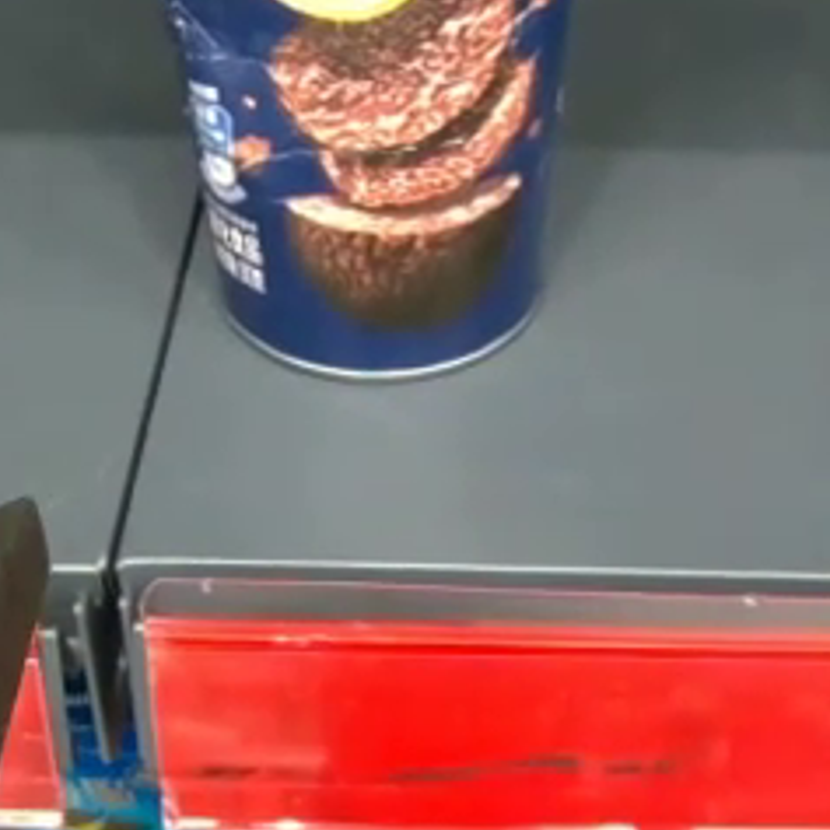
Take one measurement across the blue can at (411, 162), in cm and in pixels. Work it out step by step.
Physical span ≈ 6.2 cm
Edges: (197, 162), (544, 162)
Span in the image = 544 − 197 = 347 px
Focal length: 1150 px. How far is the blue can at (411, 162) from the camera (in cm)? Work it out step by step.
Depth = focal length × physical span ÷ span in the image = 1150 × 6.2 ÷ 347 = 20.5 cm
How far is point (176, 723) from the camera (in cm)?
19.4
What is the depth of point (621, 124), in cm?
27.8
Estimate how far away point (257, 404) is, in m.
0.219
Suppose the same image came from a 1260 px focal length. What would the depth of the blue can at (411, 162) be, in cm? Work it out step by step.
Depth = focal length × physical span ÷ span in the image = 1260 × 6.2 ÷ 347 = 22.5 cm
